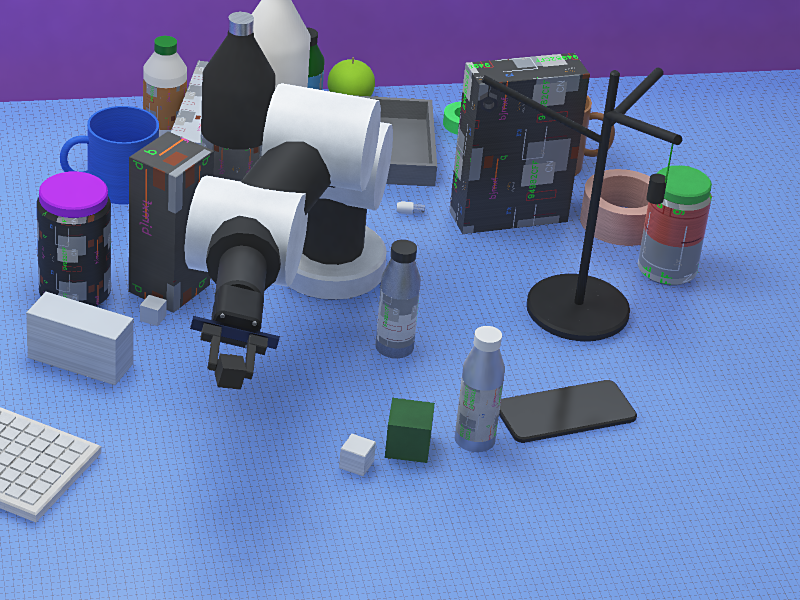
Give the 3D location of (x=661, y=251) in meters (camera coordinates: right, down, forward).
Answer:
(0.325, -0.060, 2.665)

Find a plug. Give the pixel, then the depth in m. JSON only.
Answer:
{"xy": [410, 208], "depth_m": 2.771}

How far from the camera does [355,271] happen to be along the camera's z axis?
8.560 ft

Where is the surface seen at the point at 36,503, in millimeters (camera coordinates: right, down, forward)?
(-384, 215, 2262)

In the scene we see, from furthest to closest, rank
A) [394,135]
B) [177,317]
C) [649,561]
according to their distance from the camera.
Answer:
[394,135], [177,317], [649,561]

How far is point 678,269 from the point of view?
8.781 feet

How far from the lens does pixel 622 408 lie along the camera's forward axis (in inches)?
97.54

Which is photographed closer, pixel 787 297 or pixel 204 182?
pixel 204 182

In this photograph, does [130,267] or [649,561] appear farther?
[130,267]

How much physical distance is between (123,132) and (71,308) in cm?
40.4

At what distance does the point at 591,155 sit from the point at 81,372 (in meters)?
0.806

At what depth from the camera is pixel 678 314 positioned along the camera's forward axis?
2.649 meters

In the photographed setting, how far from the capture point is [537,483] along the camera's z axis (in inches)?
93.39

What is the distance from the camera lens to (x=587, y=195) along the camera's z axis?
2762mm

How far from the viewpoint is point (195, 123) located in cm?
279.1

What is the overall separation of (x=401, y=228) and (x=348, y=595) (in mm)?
677

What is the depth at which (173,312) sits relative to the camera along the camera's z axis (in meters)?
2.569

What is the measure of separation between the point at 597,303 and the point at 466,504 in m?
0.405

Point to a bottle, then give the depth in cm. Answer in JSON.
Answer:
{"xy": [480, 392], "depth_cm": 235.6}
